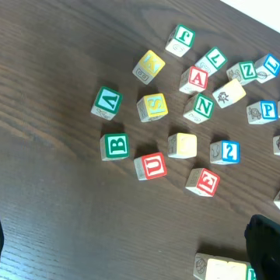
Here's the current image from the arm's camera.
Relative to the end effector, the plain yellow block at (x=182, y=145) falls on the right.
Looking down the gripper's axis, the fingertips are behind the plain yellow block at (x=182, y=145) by 23.3 centimetres.
